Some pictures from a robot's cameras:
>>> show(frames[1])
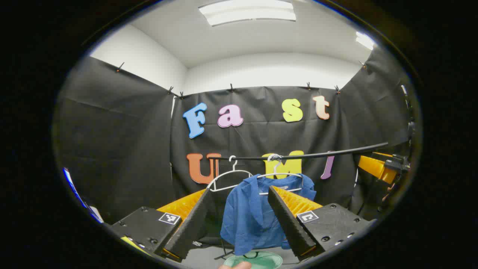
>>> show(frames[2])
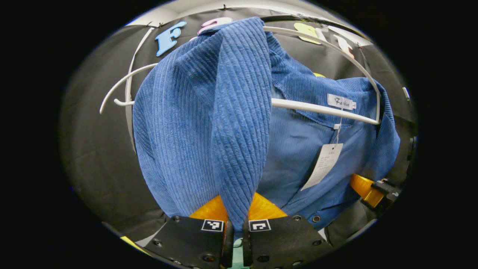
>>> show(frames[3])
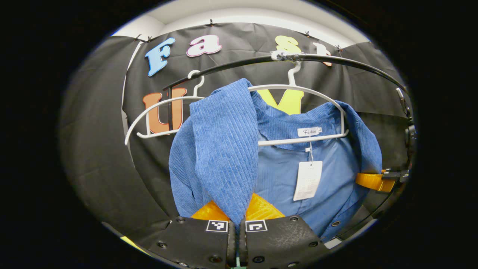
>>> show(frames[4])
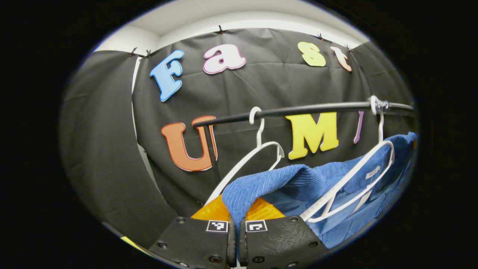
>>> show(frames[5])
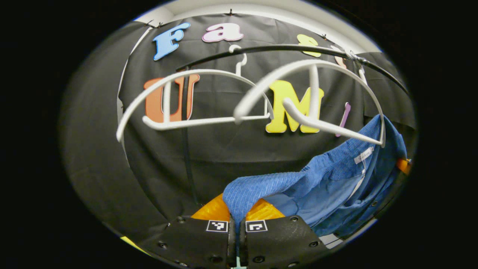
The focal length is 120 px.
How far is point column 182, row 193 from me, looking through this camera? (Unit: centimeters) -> The camera sees point column 182, row 193 at a depth of 60.3 cm.
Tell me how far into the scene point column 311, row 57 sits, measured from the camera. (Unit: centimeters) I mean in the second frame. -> Along the camera's viewing axis, point column 311, row 57 is 40.8 cm out.
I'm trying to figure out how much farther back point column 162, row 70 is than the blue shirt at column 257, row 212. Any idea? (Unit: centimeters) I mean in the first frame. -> The extra depth of point column 162, row 70 over the blue shirt at column 257, row 212 is 95.1 cm.
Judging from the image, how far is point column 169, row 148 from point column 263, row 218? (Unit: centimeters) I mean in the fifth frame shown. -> The real-world distance between point column 169, row 148 and point column 263, row 218 is approximately 54.6 cm.
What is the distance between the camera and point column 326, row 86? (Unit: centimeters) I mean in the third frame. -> Point column 326, row 86 has a depth from the camera of 58.0 cm.
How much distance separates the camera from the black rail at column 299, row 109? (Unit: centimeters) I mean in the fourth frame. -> From the lens, the black rail at column 299, row 109 is about 18.2 cm away.
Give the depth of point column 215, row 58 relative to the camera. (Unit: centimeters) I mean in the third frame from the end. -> The depth of point column 215, row 58 is 51.8 cm.
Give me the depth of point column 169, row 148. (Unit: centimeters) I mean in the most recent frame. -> The camera is separated from point column 169, row 148 by 49.6 cm.
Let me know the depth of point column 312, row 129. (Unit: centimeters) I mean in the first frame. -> The distance between the lens and point column 312, row 129 is 86.6 cm.
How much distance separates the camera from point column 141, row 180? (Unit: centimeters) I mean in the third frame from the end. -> The camera depth at point column 141, row 180 is 57.8 cm.
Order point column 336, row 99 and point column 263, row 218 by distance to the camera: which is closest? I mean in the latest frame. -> Point column 336, row 99 and point column 263, row 218 differ in depth, and the closer of them is point column 263, row 218.
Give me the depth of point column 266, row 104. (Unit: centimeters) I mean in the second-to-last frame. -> The distance between the camera and point column 266, row 104 comes out to 53.3 cm.
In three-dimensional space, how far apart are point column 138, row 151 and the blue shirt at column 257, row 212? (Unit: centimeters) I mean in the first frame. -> The Euclidean distance from point column 138, row 151 to the blue shirt at column 257, row 212 measures 78.8 cm.
